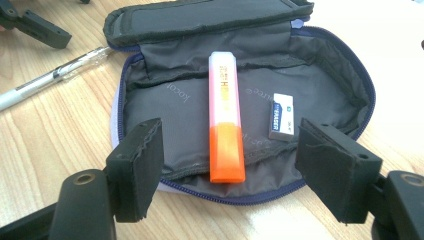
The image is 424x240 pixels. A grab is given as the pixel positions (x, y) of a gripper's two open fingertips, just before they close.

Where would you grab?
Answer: [[193, 115], [255, 130]]

